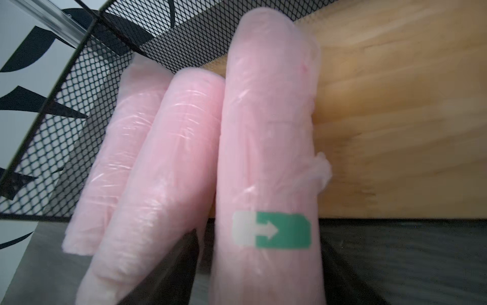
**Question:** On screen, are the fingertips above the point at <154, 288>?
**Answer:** yes

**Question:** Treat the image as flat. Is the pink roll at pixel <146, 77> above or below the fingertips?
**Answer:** above

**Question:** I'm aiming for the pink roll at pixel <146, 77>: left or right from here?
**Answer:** left

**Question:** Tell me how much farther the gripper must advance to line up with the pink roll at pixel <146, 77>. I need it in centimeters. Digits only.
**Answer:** 8.8

